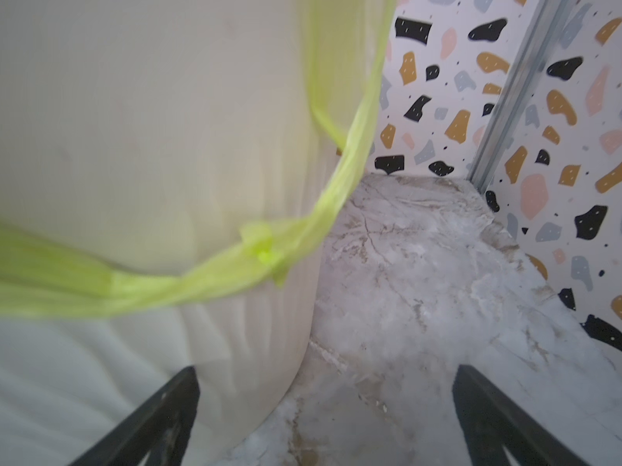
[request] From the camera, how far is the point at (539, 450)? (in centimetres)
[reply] 5.7 centimetres
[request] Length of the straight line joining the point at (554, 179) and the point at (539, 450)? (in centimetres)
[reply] 41.2 centimetres
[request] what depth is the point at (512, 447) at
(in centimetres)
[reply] 6.5 centimetres
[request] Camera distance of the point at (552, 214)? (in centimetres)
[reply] 33.7 centimetres
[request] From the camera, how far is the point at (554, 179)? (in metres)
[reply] 0.334 metres
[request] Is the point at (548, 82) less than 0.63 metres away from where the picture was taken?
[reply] Yes
